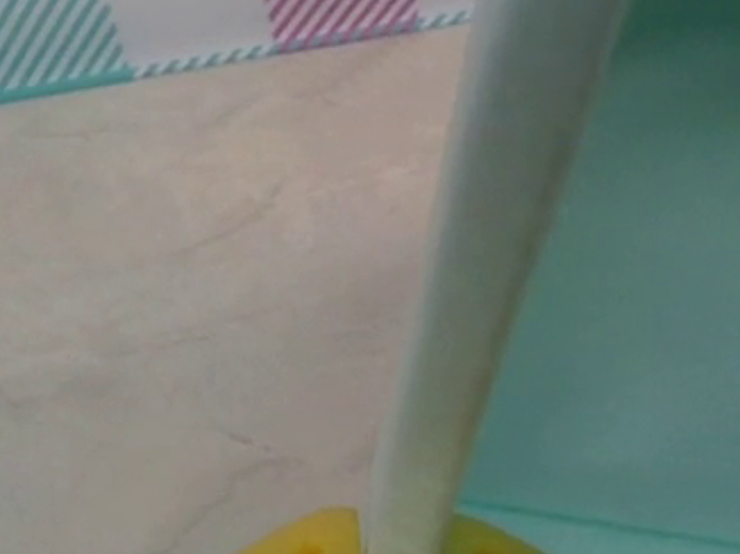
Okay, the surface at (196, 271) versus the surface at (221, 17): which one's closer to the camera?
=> The surface at (196, 271)
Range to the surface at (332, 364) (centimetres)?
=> 33.6 cm
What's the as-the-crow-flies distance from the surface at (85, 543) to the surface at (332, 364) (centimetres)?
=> 10.4 cm
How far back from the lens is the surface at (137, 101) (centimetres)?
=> 48.3 cm
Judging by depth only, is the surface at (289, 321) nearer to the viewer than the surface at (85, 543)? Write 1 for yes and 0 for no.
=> 0
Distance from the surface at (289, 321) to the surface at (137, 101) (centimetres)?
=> 19.6 cm
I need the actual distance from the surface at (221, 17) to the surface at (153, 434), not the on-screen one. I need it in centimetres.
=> 28.1 cm
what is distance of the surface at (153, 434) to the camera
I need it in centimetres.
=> 32.2 cm
